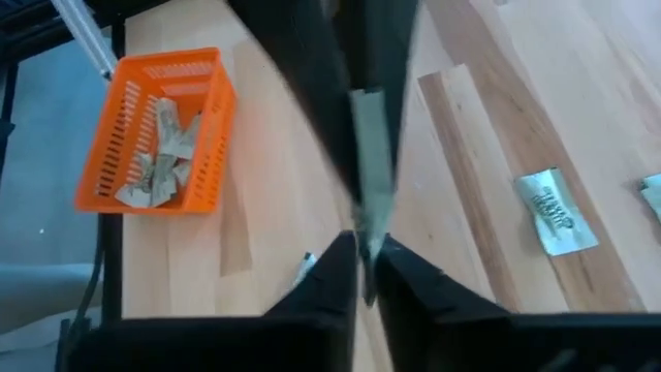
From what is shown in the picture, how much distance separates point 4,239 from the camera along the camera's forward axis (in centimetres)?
124.2

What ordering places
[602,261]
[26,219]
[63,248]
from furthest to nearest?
[26,219]
[63,248]
[602,261]

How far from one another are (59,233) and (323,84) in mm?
1494

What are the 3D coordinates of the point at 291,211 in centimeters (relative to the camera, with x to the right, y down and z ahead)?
(-3.8, 2.1, 29.5)

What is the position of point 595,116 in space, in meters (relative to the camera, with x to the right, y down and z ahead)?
(0.203, -0.055, 0.259)

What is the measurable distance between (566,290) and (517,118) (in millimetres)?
135

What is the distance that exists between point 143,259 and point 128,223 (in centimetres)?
4.4

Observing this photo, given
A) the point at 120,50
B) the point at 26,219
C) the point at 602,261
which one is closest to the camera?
the point at 602,261

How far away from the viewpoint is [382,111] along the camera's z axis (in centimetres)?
8.1

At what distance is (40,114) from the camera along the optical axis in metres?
1.41

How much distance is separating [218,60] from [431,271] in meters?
0.28

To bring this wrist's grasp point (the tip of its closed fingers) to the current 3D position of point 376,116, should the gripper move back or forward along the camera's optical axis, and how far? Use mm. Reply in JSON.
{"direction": "back", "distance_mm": 28}

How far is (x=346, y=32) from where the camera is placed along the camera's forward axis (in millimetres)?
86

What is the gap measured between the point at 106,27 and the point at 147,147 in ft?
0.72

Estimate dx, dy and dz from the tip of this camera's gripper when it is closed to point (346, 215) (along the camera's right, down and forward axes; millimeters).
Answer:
(-1, 5, 173)

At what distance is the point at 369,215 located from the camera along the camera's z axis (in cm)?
8.7

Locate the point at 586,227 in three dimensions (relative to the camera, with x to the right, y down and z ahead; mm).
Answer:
(179, 29, 236)

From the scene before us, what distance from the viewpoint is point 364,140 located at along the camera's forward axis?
8.3cm

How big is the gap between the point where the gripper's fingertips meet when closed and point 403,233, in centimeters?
16.5

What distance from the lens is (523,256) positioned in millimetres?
242

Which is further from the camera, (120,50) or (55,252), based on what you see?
(55,252)

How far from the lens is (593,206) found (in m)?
0.24

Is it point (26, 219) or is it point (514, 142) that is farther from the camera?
point (26, 219)

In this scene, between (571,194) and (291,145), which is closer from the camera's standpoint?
(571,194)

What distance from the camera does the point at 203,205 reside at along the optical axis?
0.941ft

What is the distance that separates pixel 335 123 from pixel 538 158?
0.782ft

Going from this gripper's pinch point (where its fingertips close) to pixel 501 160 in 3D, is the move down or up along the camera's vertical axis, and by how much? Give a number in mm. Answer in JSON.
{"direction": "up", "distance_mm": 39}
